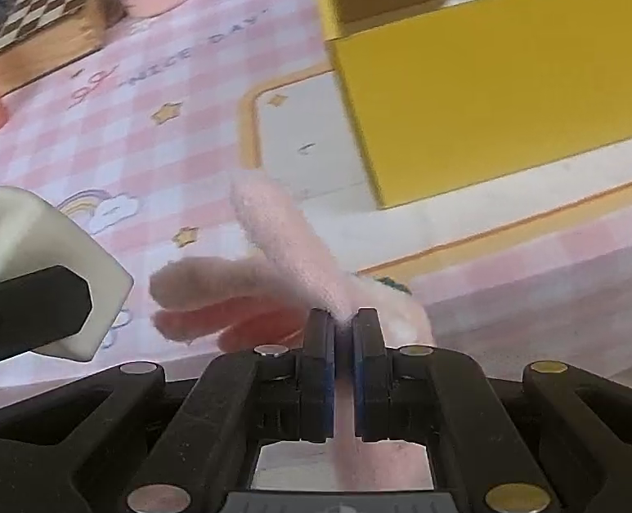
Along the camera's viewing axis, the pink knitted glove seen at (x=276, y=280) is 15.5 cm out.
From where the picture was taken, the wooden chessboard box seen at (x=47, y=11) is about 59.9 cm away.
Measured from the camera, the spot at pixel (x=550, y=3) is 25.2 cm away.
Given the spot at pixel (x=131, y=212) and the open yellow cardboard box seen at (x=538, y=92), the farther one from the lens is the spot at pixel (x=131, y=212).
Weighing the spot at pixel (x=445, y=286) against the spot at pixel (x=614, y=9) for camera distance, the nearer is the spot at pixel (x=614, y=9).
